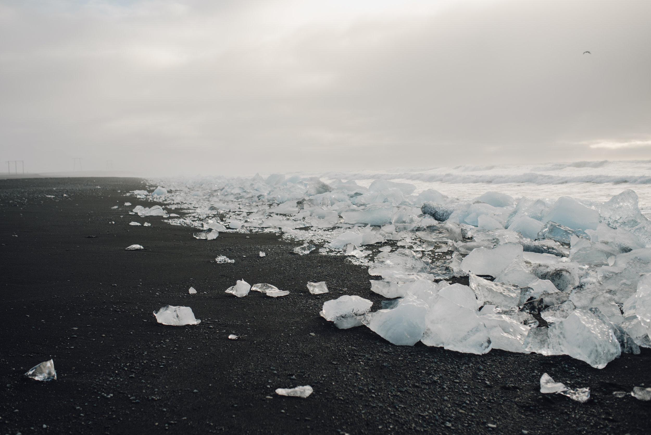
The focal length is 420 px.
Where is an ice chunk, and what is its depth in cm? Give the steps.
Pixel: (456, 328)
Edges: (427, 314), (490, 345)
Size in the image = √((490 - 427)² + (345 - 314)²) = 70 px
Physical size ≈ 58.9 cm
Depth = focal length · physical size / size in the image = 420 · 58.9 / 70 = 353.4 cm
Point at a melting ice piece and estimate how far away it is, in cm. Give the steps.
Pixel: (345, 311)
Edges: (319, 314), (372, 304)
Size in the image = √((372 - 319)² + (314 - 304)²) = 54 px
Physical size ≈ 49.5 cm
Depth = focal length · physical size / size in the image = 420 · 49.5 / 54 = 385.0 cm
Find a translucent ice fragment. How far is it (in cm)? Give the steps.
Pixel: (400, 322)
Edges: (371, 329), (426, 313)
Size in the image = √((426 - 371)² + (329 - 313)²) = 57 px
Physical size ≈ 49.2 cm
Depth = focal length · physical size / size in the image = 420 · 49.2 / 57 = 362.5 cm
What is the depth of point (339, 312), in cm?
385.4
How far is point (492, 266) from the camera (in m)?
5.371
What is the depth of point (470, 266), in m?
5.469
